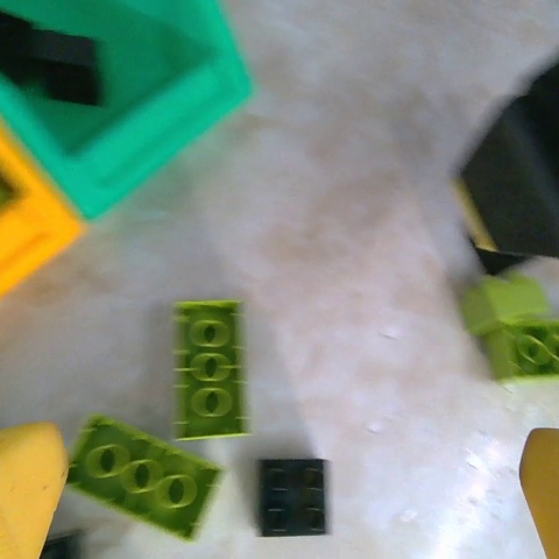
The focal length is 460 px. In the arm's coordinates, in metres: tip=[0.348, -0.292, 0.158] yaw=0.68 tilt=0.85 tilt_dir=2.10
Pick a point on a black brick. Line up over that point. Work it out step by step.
Black brick: pixel (294, 499)
Where the gripper would land: (245, 460)
Offset right in the picture ~ 0.022 m
Offset up in the picture ~ -0.016 m
Picture right, in the arm's axes = (cos(yaw), sin(yaw)) = (cos(0.68), sin(0.68)) = (0.778, 0.629)
Picture up, in the arm's axes = (-sin(yaw), cos(yaw)) = (-0.629, 0.778)
Move = offset right * picture right + offset up * picture up = 0.022 * (0.778, 0.629) + (-0.016) * (-0.629, 0.778) = (0.027, 0.001) m
Goal = tip + move = (0.348, -0.292) + (0.027, 0.001) = (0.375, -0.291) m
Distance to move = sqrt(0.027**2 + 0.001**2) = 0.027 m
Lined up to begin with (within 0.02 m)? 0.027 >= 0.02, so no
